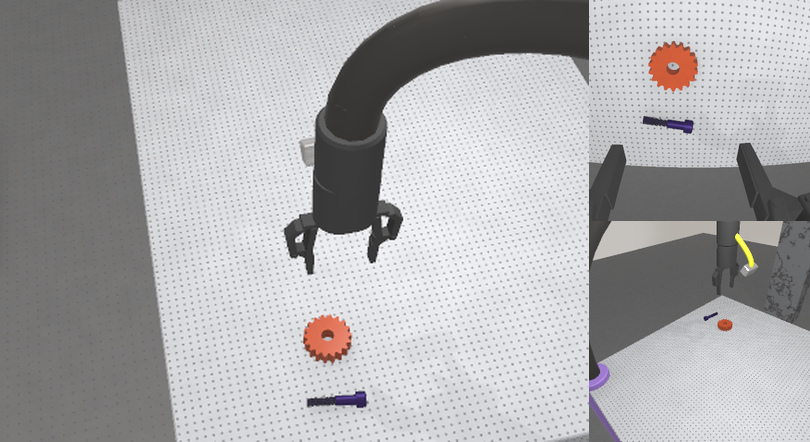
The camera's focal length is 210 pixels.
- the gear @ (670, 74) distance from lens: 23.2 centimetres
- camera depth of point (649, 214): 199.2 centimetres
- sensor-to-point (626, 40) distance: 22.5 centimetres
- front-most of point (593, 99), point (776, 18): point (776, 18)
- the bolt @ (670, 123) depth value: 27.1 centimetres
